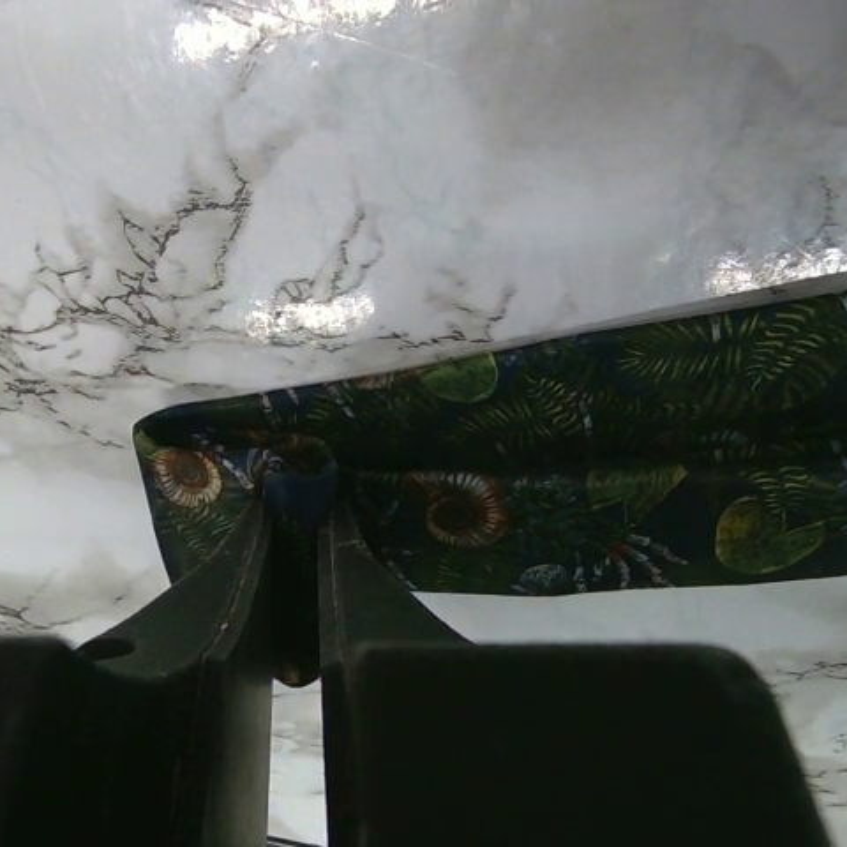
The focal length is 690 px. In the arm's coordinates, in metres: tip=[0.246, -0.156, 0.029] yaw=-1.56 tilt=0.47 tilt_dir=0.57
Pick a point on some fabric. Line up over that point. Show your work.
Fabric: pixel (690, 450)
Going straight down, the gripper lands at: (299, 519)
Gap right in the image ~ 0.075 m
Gap up in the image ~ 0.021 m
Image right, in the arm's axes = (cos(yaw), sin(yaw)) = (cos(-1.56), sin(-1.56)) = (0.011, -1.000)
Image up, in the arm's axes = (-sin(yaw), cos(yaw)) = (1.000, 0.011)
Move = gap right * image right + gap up * image up = 0.075 * (0.011, -1.000) + 0.021 * (1.000, 0.011) = (0.022, -0.075) m
New position = tip + move = (0.246, -0.156) + (0.022, -0.075) = (0.268, -0.231) m
Distance to move = sqrt(0.022**2 + (-0.075)**2) = 0.078 m
Lined up to begin with (within 0.02 m)? 0.078 >= 0.02, so no
